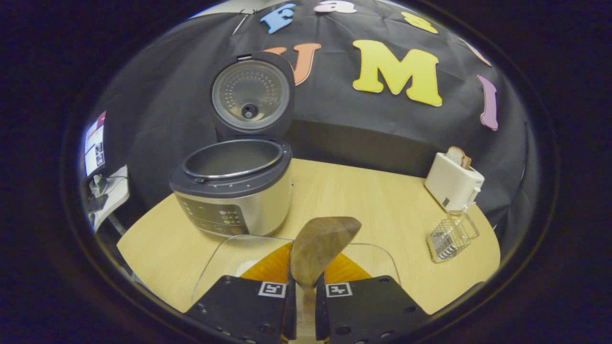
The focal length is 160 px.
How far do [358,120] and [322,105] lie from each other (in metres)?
0.155

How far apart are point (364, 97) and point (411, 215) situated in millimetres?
488

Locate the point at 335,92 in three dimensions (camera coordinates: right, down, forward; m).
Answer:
(0.122, -0.412, 0.502)

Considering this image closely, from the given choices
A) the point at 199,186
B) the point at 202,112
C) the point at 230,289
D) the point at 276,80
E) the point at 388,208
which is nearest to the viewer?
the point at 230,289

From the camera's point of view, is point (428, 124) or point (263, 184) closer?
point (263, 184)

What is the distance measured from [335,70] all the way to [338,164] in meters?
0.445

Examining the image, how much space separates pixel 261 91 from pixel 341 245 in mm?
398

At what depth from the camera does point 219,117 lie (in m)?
0.354

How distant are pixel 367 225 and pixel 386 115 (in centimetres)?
46.2

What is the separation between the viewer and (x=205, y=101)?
1.661ft

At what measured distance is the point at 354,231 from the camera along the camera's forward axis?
0.086 m

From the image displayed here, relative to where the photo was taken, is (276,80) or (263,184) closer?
(263,184)

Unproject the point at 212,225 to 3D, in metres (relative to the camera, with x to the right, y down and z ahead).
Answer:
(-0.149, 0.072, 0.218)

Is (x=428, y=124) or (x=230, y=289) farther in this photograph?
(x=428, y=124)

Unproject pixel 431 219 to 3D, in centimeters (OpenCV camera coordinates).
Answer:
(34.0, 9.8, 31.0)

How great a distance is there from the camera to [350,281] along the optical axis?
82 mm

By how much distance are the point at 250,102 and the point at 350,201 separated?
387mm

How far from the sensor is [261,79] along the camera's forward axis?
0.280 meters

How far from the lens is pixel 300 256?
9.3cm

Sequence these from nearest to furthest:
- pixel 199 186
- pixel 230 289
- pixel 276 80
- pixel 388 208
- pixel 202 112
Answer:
pixel 230 289 → pixel 199 186 → pixel 276 80 → pixel 388 208 → pixel 202 112

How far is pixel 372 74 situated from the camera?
1.333 feet

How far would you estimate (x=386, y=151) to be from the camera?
546 millimetres

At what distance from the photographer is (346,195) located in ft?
1.360
